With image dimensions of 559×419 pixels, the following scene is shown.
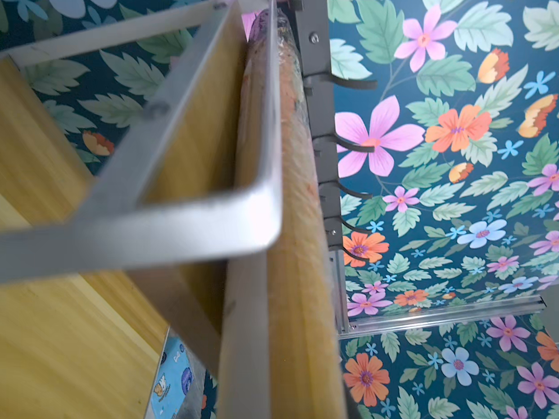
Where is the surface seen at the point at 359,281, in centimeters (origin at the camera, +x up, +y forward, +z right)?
(-16.0, 70.4, 18.8)

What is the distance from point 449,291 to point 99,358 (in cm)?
77.4

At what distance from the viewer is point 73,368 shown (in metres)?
0.24

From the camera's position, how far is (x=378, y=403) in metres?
0.75

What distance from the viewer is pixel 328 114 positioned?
13.78 inches

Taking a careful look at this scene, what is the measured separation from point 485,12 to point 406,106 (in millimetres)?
114

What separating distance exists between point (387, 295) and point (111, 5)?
75.1cm

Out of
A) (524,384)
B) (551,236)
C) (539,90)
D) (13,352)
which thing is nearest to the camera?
(13,352)

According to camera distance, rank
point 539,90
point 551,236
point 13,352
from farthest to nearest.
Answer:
point 551,236, point 539,90, point 13,352

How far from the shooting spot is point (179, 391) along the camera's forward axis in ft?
1.90

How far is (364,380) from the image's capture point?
793mm

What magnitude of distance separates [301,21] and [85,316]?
31.0 centimetres

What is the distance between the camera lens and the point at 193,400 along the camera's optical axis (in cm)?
74.4

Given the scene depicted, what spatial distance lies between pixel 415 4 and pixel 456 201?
1.060 ft

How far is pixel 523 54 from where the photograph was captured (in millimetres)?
334

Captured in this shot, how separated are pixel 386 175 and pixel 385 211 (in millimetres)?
84

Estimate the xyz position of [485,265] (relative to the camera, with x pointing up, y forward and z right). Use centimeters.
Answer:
(-11.9, 66.3, 46.7)

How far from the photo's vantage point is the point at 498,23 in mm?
313

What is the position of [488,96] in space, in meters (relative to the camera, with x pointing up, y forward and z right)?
(0.134, 0.371, 0.265)

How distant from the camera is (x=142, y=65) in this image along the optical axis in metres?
0.35

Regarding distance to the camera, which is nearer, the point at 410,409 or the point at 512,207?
the point at 512,207

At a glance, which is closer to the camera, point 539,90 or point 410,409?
point 539,90

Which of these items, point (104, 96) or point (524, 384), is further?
point (524, 384)
